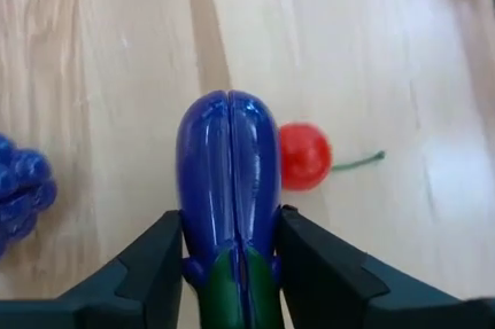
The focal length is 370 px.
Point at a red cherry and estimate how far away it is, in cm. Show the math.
Location: (306, 148)
Edge pixels: (305, 124), (305, 189)
Size in pixels = 189 − 124 = 65 px
True size ≈ 2.3 cm
Distance = focal length × true size ÷ size in pixels = 370 × 2.3 ÷ 65 = 13.1 cm
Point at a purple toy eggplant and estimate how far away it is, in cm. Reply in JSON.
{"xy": [226, 139], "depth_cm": 10.0}
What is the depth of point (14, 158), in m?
0.109
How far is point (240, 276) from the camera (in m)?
0.088
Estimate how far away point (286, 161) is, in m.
0.126
